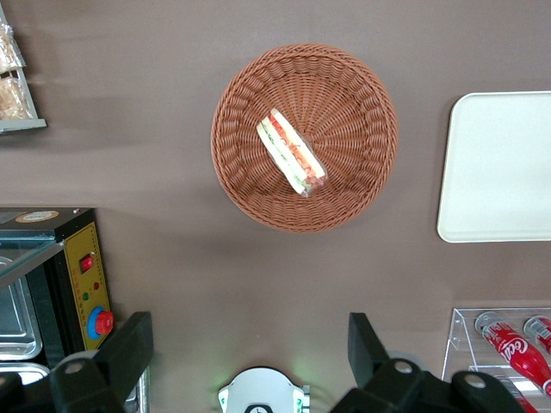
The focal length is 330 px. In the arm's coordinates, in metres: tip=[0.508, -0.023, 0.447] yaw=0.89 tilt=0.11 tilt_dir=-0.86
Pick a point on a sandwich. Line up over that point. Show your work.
Sandwich: at (293, 152)
Spot straight below the gripper: (274, 173)
Error right in the picture ≈ 0.031 m
Error up in the picture ≈ 0.044 m
Picture right, in the arm's axes = (cos(yaw), sin(yaw)) = (cos(0.89), sin(0.89)) = (0.629, 0.777)
Picture up, in the arm's axes = (-sin(yaw), cos(yaw)) = (-0.777, 0.629)
Move = error right × picture right + error up × picture up = 0.031 × (0.629, 0.777) + 0.044 × (-0.777, 0.629) = (-0.015, 0.052) m
Goal = tip + move = (0.508, -0.023) + (-0.015, 0.052) = (0.493, 0.029) m
Length of the move = √((-0.015)² + 0.052²) = 0.054 m
Already lined up (within 0.02 m)? 0.054 ≥ 0.02, so no
